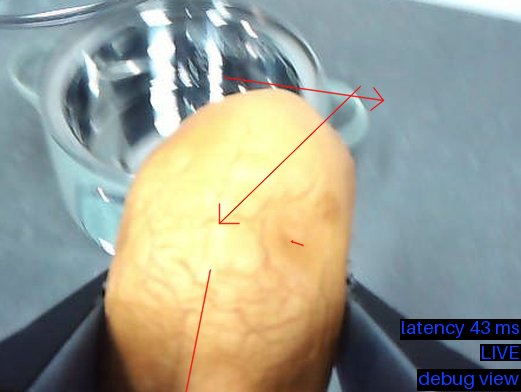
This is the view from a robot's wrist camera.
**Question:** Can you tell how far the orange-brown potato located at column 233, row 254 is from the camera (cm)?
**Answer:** 9.0

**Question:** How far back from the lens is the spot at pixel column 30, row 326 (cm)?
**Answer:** 9.6

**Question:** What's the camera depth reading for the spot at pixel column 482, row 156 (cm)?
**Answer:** 59.8

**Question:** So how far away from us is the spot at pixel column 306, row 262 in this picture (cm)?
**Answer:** 9.5

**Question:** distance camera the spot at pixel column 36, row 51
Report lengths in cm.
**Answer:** 47.2

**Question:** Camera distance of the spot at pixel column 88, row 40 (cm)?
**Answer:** 46.4

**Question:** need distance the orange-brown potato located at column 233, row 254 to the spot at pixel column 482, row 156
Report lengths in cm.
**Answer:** 56.8

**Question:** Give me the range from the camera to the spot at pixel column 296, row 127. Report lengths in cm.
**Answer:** 10.7

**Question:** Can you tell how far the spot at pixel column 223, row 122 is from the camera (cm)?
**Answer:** 10.6

